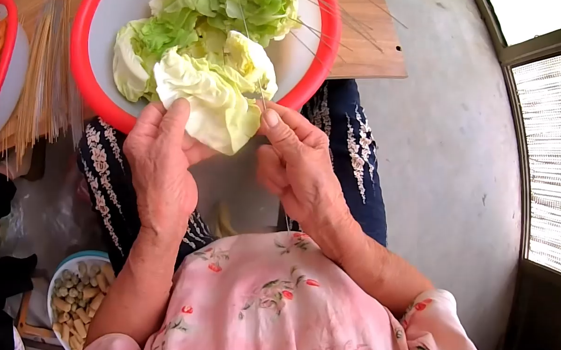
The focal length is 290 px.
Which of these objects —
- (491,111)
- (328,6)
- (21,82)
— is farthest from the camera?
(491,111)

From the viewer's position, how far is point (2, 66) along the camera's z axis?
0.896 ft

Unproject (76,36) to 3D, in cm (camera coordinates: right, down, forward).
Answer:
(-27.4, -21.1, 29.6)

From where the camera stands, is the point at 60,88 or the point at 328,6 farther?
the point at 60,88

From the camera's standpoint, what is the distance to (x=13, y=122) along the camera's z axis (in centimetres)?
38.3

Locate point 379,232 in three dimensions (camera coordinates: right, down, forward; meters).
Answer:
(0.155, 0.085, 0.424)

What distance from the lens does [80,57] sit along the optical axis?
301mm

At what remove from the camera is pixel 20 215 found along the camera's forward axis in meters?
0.627

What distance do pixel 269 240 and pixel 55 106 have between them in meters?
0.452

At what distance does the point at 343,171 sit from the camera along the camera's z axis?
46.0 cm

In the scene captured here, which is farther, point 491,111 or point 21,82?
point 491,111

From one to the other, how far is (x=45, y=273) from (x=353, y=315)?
3.112ft

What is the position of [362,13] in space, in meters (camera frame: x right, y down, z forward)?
(0.163, -0.309, 0.471)

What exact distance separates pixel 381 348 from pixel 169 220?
8.33 inches

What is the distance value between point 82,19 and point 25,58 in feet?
0.793

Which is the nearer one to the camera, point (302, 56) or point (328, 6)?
point (328, 6)

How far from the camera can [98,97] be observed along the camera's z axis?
30.4cm

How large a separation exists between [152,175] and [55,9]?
0.529 m

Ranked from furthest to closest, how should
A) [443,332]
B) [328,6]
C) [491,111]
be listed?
[491,111]
[328,6]
[443,332]

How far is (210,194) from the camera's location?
74.9cm

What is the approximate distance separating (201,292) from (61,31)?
55.0 centimetres

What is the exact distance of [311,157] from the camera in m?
0.258

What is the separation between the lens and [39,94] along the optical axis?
0.391m
